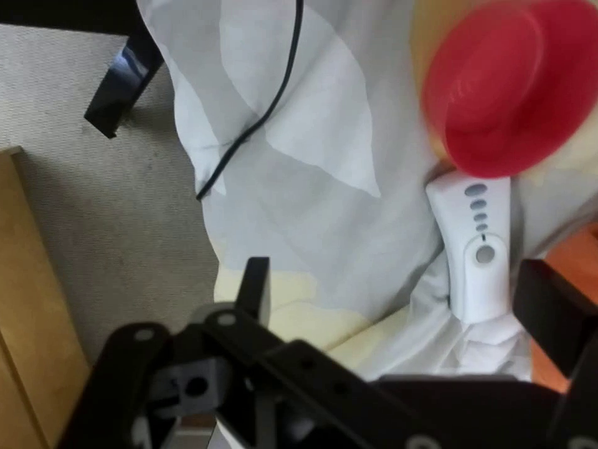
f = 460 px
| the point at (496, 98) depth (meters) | 0.335 |
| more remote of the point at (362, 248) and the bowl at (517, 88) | point at (362, 248) |
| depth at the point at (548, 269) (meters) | 0.144 |
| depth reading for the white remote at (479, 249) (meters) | 0.354 |
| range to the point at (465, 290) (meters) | 0.373 |
